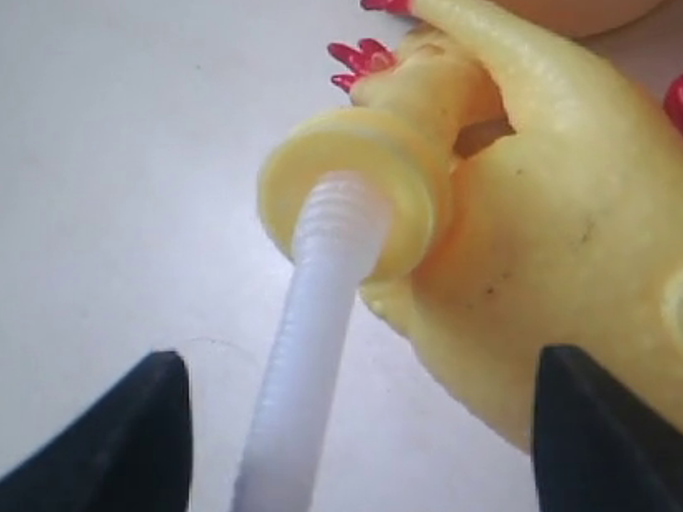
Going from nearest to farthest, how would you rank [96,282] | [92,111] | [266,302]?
[266,302] → [96,282] → [92,111]

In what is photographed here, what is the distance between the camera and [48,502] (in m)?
0.08

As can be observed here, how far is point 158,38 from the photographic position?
16.36 inches

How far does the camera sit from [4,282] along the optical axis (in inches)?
16.46

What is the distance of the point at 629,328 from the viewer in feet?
0.53

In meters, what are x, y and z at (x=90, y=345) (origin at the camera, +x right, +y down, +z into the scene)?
(-0.110, 0.039, 0.367)

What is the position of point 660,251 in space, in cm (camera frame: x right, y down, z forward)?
(6.3, -0.1, 16.2)

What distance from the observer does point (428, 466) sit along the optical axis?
26.1cm

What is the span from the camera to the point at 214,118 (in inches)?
14.62

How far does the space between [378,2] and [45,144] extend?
24.6 cm

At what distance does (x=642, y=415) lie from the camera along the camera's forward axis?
9.4 centimetres

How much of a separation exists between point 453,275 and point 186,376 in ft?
0.25

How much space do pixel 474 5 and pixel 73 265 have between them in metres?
0.25

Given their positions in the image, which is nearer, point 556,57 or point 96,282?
point 556,57

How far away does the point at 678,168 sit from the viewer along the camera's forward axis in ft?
0.56

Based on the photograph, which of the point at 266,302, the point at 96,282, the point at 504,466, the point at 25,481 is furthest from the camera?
the point at 96,282

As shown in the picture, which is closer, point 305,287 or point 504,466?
point 305,287

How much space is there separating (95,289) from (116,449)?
0.30 m

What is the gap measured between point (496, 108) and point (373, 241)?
3.09 inches

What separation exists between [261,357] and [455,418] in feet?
0.28

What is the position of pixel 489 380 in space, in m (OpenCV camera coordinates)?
(0.033, 0.027, 0.182)

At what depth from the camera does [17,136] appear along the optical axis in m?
0.46

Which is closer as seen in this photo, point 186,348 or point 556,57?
point 556,57
